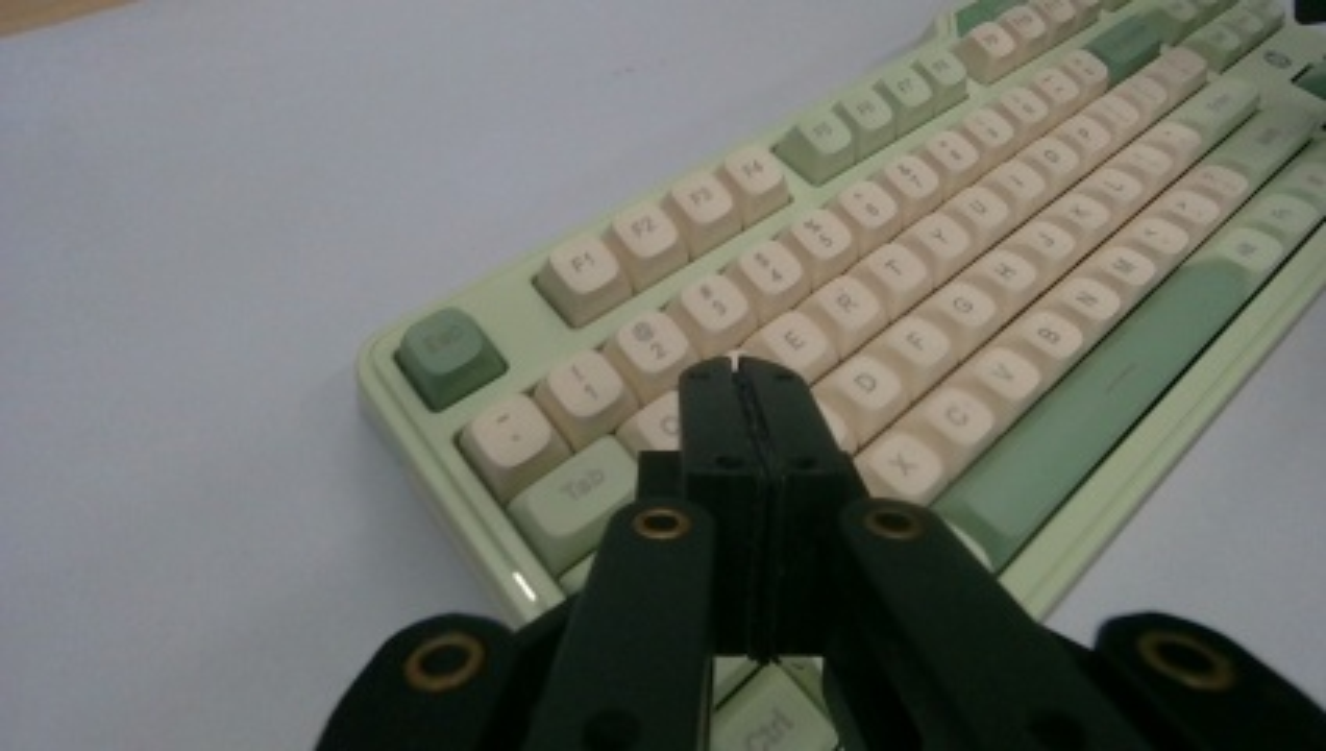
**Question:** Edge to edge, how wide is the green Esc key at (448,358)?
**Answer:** In reality, the green Esc key at (448,358) is 18 mm wide.

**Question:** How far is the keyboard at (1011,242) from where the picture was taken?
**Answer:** The distance between the lens and the keyboard at (1011,242) is 186 mm.

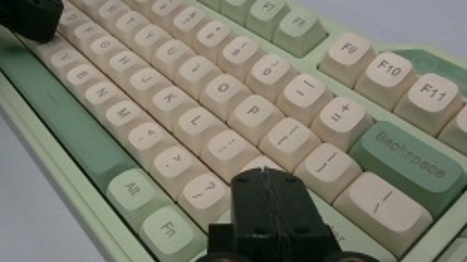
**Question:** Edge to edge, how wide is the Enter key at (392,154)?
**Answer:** In reality, the Enter key at (392,154) is 18 mm wide.

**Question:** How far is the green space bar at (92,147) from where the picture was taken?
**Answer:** The distance between the lens and the green space bar at (92,147) is 164 mm.

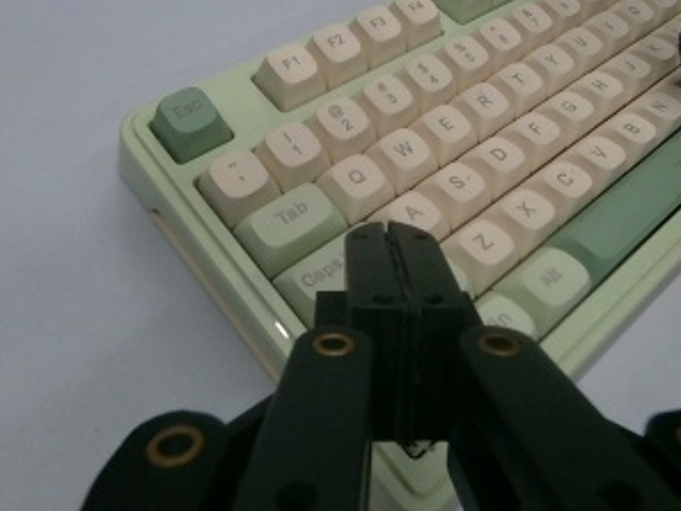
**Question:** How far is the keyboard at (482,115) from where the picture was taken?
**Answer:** The distance between the lens and the keyboard at (482,115) is 164 mm.

